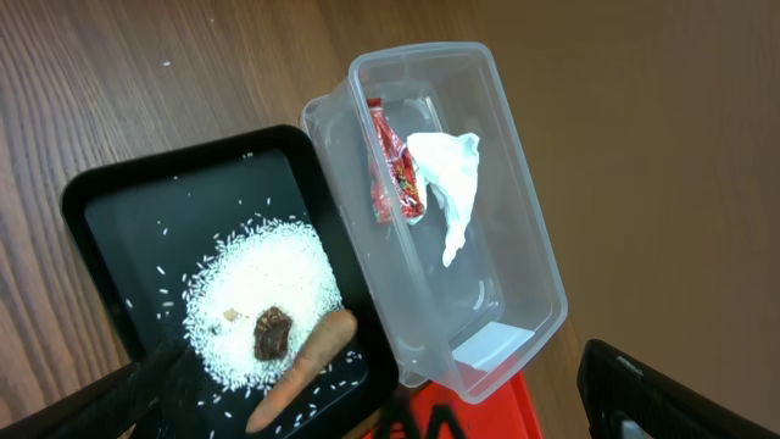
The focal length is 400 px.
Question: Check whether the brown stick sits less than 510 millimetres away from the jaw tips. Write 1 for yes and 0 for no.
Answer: 1

